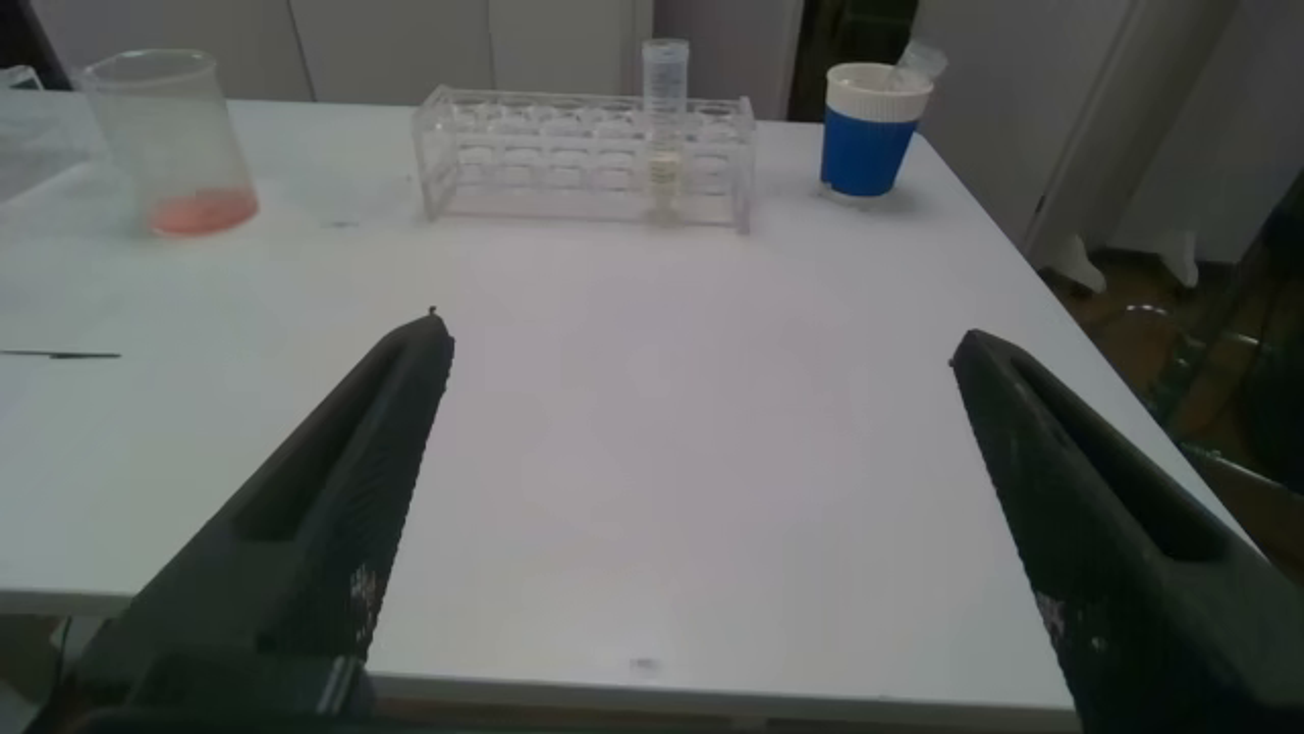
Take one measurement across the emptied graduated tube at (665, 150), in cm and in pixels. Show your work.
Physical size ~ 12.2 cm
Endpoints: (665, 39), (665, 221)
Size in the image = 221 - 39 = 182 px
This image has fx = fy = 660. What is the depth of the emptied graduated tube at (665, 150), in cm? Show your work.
Distance from the camera = focal length * physical size / size in the image = 660 * 12.2 / 182 = 44.2 cm
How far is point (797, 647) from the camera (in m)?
0.241
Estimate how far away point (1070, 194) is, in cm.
154.5
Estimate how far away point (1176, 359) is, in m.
1.036
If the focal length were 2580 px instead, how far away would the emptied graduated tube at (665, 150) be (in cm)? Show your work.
Distance from the camera = focal length * physical size / size in the image = 2580 * 12.2 / 182 = 172.9 cm
